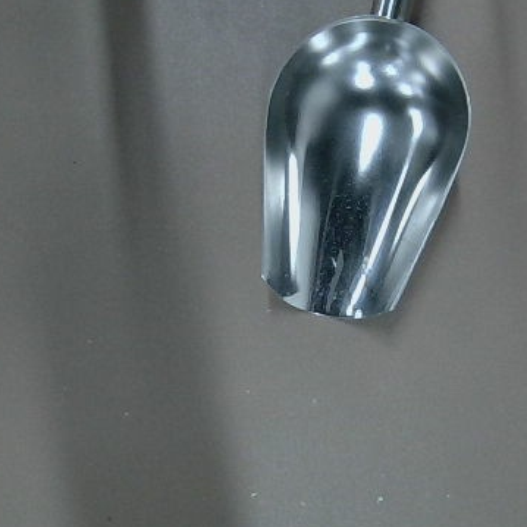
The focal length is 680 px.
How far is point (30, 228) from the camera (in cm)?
36.2
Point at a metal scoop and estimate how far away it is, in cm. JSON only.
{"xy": [367, 106], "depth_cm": 32.2}
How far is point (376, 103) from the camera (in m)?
0.321
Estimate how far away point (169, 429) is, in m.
0.361
